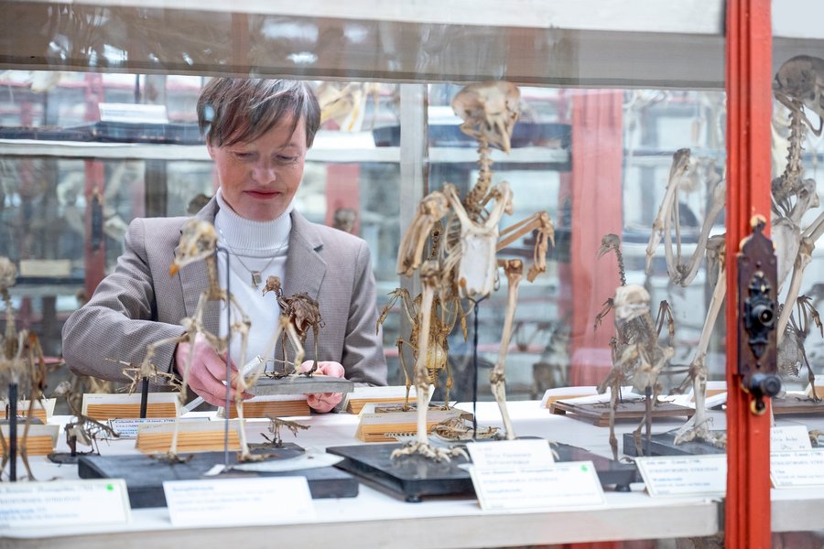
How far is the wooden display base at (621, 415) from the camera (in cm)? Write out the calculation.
Opposite edges: (550, 411), (694, 411)
True span ≈ 23.2 cm
Apparent span = 694 - 550 = 144 px
Focal length ≈ 1010 px
Depth = focal length * true span / apparent span = 1010 * 23.2 / 144 = 162.7 cm
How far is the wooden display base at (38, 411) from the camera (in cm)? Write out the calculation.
Opposite edges: (0, 410), (54, 410)
True span ≈ 8.2 cm
Apparent span = 54 - 0 = 54 px
Depth = focal length * true span / apparent span = 1010 * 8.2 / 54 = 153.4 cm
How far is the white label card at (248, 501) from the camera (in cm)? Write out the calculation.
Opposite edges: (166, 504), (312, 500)
True span ≈ 16.8 cm
Apparent span = sqrt((312 - 166)^2 + (504 - 500)^2) = 146 px
Depth = focal length * true span / apparent span = 1010 * 16.8 / 146 = 116.2 cm
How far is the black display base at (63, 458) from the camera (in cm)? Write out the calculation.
Opposite edges: (47, 455), (80, 455)
True span ≈ 4.7 cm
Apparent span = 80 - 47 = 33 px
Depth = focal length * true span / apparent span = 1010 * 4.7 / 33 = 143.8 cm
